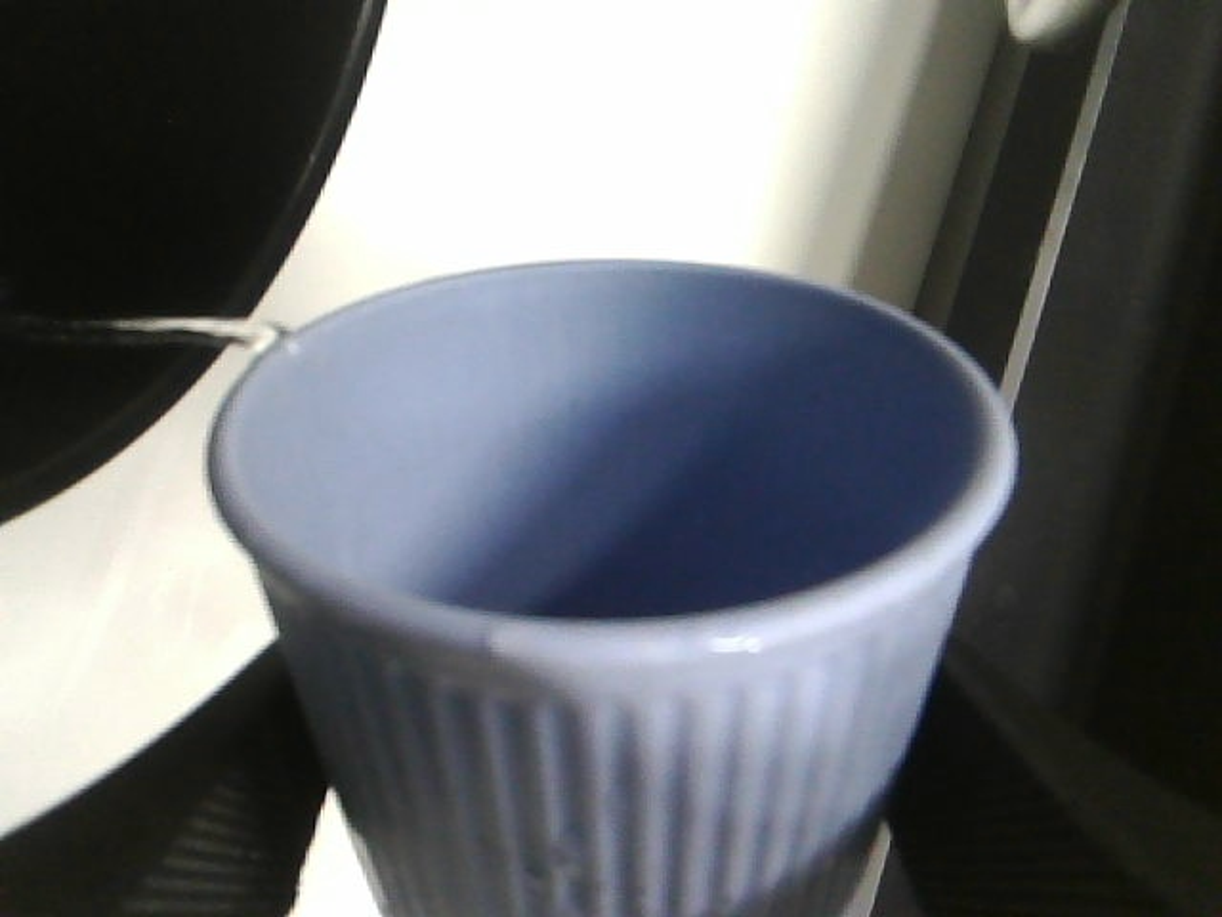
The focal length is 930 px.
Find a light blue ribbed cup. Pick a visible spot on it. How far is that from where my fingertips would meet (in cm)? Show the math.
Where the fingertips would meet: pixel (623, 692), depth ≈ 11.7 cm
Light blue ribbed cup: pixel (613, 535), depth ≈ 14.7 cm
Forward = object depth - fingertip depth = 14.7 - 11.7 = 3.0 cm
Right of the fingertips ≈ -0.1 cm
Down from the fingertips ≈ -1.7 cm
Straight-line distance = √(forward² + right² + down²) = √(3.0² + (-0.1)² + (-1.7)²) = 3.4 cm
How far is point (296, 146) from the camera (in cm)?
18.3
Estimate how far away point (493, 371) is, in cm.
13.0
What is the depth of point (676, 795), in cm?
7.5
